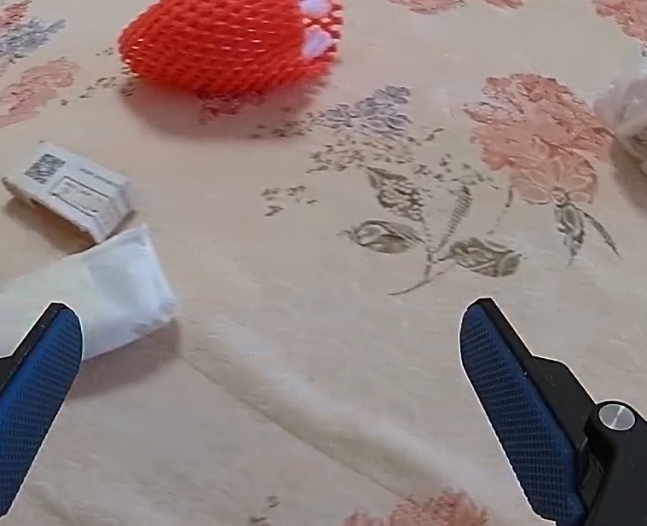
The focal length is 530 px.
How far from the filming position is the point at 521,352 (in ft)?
0.320

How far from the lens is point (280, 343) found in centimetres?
19.5

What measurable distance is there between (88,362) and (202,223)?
0.080m

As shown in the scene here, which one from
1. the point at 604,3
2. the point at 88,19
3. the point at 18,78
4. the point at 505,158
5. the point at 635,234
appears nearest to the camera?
the point at 635,234

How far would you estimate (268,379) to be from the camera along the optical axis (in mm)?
187

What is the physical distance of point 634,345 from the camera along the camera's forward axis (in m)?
0.193

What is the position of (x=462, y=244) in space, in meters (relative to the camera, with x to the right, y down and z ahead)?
(0.061, -0.007, 0.225)

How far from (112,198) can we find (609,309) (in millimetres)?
221

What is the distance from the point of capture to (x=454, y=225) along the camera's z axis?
0.231 meters

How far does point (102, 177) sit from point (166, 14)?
0.312ft

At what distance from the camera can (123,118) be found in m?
0.271

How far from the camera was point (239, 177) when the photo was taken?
246 millimetres

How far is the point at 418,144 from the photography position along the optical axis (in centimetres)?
26.3

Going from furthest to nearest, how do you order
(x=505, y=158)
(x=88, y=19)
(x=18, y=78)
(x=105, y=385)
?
(x=88, y=19), (x=18, y=78), (x=505, y=158), (x=105, y=385)

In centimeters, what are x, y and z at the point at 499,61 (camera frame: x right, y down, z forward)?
(11.8, -12.7, 31.3)

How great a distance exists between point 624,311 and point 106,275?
0.211m

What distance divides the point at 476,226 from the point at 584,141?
101 mm

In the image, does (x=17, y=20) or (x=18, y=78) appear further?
(x=17, y=20)

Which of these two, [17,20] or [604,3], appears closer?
[17,20]

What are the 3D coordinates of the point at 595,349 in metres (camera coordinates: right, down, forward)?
(0.111, 0.039, 0.194)

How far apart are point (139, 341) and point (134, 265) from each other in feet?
0.107

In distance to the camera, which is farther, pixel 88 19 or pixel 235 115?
pixel 88 19

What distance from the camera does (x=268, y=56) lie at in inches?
9.89
